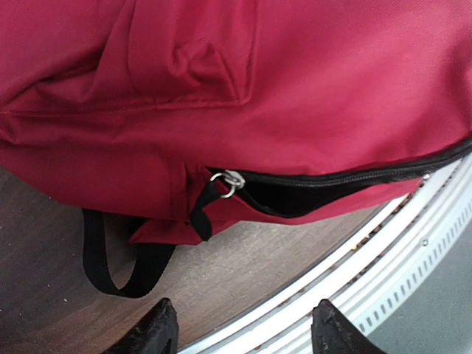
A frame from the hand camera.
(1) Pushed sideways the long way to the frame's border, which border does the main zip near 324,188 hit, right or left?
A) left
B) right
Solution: A) left
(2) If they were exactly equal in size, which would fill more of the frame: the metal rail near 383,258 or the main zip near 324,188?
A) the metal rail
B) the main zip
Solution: B) the main zip
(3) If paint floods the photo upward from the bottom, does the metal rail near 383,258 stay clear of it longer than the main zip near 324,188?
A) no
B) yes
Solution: A) no
